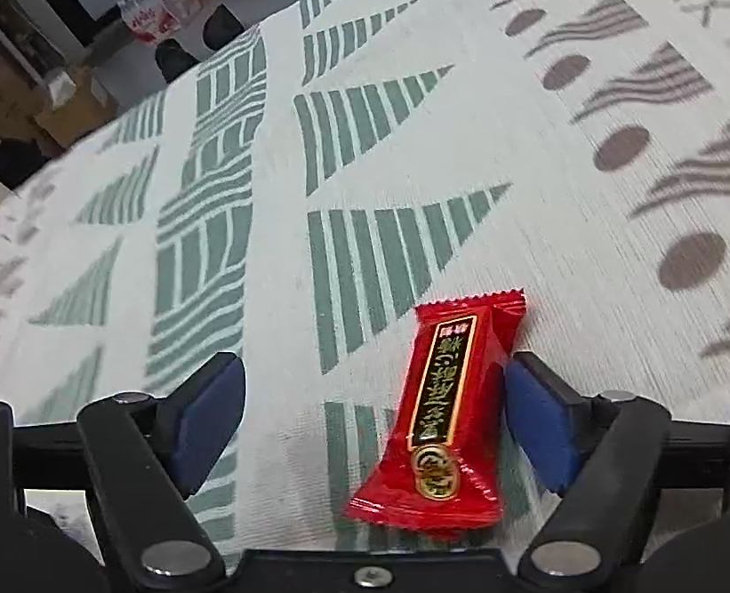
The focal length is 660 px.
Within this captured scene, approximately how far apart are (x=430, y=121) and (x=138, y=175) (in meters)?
0.201

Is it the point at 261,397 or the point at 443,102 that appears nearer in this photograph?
the point at 261,397

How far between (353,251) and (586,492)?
14.8 centimetres

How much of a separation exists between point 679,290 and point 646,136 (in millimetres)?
55

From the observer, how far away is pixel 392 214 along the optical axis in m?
0.214

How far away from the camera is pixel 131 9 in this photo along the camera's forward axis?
2.152m

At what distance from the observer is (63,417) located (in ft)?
0.813

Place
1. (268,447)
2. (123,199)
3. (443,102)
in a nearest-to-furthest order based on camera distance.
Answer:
(268,447), (443,102), (123,199)

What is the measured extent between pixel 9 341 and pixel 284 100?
0.636 feet

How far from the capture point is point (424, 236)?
199mm

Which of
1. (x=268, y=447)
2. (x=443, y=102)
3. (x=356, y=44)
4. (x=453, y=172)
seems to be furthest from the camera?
(x=356, y=44)

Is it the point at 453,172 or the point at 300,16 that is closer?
the point at 453,172

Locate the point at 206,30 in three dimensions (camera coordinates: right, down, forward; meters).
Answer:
(-0.454, -0.743, 1.737)

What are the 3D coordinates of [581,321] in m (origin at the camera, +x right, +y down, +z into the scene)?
(0.051, 0.007, 0.150)

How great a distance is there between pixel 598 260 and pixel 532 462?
6.4cm

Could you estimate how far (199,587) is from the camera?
0.188 ft

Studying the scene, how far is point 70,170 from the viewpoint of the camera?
431mm

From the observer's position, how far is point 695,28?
7.25 inches

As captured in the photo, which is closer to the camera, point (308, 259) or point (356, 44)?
point (308, 259)

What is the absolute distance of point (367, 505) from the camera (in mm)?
133

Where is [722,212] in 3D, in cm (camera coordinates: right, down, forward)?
(8.7, -1.8, 14.4)

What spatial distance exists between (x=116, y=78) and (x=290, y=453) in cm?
237.6

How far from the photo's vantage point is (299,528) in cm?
15.6
